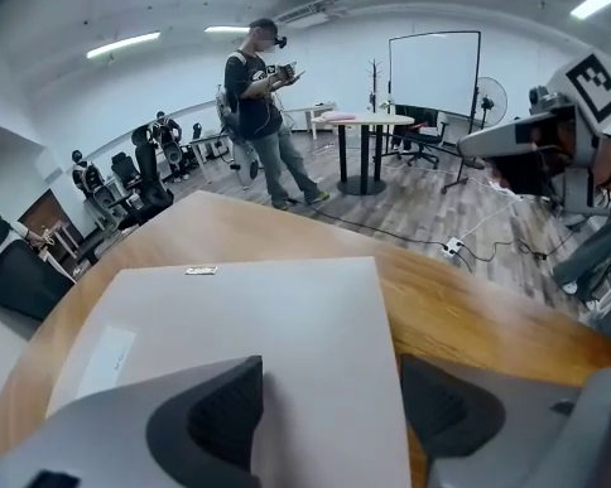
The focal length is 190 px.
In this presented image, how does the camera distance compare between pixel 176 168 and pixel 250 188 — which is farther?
pixel 176 168

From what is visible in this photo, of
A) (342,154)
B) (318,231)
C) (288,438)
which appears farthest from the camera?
(342,154)

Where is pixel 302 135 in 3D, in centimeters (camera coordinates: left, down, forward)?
(14.1, -296.1, 492.2)

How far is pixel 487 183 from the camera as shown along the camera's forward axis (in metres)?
1.937

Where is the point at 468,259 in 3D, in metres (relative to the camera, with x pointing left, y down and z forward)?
(-1.163, 0.084, 1.067)

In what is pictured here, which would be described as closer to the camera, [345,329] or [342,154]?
[345,329]

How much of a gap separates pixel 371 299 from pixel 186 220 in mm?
444

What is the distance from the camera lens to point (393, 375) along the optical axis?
78mm

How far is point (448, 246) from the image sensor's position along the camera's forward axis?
1152 millimetres

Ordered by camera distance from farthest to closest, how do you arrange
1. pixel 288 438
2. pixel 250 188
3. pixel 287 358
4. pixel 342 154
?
pixel 250 188, pixel 342 154, pixel 287 358, pixel 288 438

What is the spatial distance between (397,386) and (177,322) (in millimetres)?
158

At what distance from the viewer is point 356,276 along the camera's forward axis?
0.136 meters

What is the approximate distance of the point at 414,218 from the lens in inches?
59.04

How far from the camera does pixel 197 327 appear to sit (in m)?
0.123

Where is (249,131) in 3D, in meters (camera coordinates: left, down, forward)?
(0.408, -0.795, 1.263)

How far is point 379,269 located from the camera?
0.216 meters

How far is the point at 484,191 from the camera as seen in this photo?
69.68 inches

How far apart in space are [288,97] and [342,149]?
4266mm

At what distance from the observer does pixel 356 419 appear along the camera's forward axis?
0.066 m

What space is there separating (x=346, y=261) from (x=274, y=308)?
0.067 meters

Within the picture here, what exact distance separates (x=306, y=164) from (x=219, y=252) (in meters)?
2.941

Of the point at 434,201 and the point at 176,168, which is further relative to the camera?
the point at 176,168

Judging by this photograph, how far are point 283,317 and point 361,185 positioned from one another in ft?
6.508
